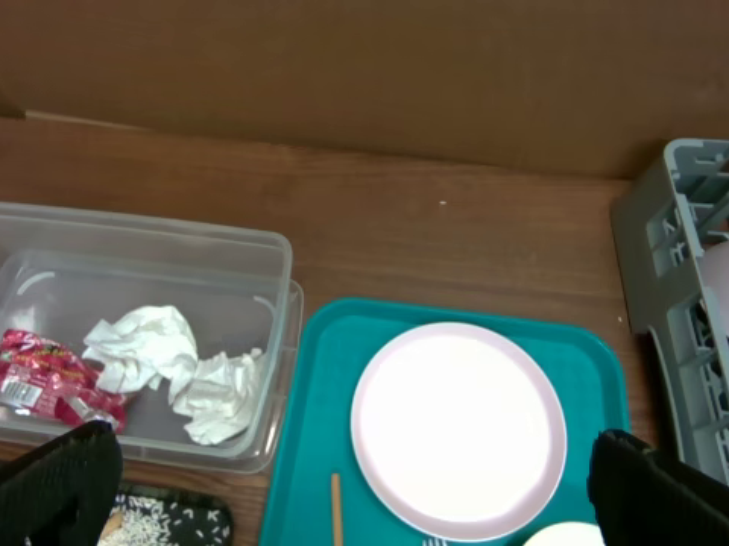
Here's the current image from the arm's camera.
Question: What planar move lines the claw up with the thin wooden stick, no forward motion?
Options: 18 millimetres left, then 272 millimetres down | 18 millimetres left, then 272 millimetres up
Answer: 18 millimetres left, then 272 millimetres down

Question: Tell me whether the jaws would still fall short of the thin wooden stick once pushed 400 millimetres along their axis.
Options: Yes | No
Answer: No

